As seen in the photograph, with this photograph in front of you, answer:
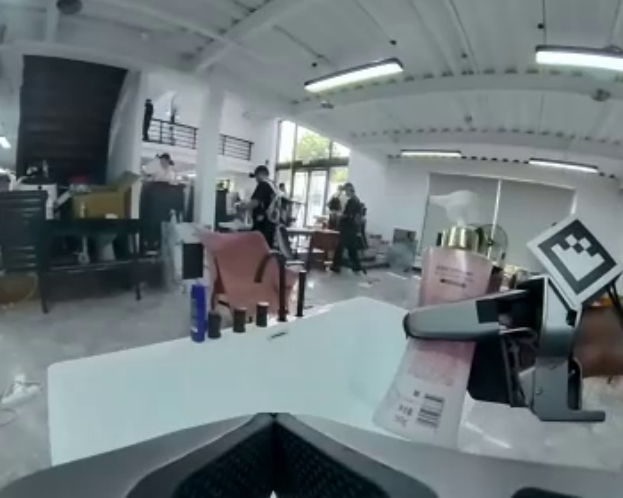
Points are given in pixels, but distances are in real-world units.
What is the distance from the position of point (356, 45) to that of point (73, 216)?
358.5cm

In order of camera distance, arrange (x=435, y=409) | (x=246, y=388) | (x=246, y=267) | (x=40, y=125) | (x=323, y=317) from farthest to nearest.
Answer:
(x=40, y=125), (x=246, y=267), (x=323, y=317), (x=246, y=388), (x=435, y=409)

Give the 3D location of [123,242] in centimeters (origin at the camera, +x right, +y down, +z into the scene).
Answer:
(-238.2, -12.6, 293.1)

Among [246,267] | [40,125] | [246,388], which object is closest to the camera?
[246,388]

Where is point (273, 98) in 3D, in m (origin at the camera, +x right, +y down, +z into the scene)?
(-0.554, -2.438, 4.060)

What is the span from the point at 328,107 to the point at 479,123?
2.579 metres

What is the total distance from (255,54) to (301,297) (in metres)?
3.104

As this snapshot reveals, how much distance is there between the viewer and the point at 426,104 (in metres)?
3.830

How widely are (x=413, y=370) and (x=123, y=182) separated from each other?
3592 millimetres

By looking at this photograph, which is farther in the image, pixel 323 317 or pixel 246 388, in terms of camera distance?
pixel 323 317

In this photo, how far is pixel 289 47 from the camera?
2.768 m

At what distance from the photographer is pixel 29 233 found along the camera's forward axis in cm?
192.4

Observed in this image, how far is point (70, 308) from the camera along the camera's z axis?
1.900 m

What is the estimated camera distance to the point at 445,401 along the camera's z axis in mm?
203

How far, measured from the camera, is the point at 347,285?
168.89 inches

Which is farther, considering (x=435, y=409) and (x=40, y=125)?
(x=40, y=125)

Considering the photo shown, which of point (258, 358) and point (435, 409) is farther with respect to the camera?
point (258, 358)

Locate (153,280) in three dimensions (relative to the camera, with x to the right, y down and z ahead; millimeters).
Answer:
(-1994, 372, 3026)

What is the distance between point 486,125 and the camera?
405.3 cm

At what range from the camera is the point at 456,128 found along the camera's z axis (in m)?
4.487

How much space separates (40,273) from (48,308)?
0.367 metres

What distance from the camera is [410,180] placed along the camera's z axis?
5.872m

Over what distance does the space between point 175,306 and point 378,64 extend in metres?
3.201
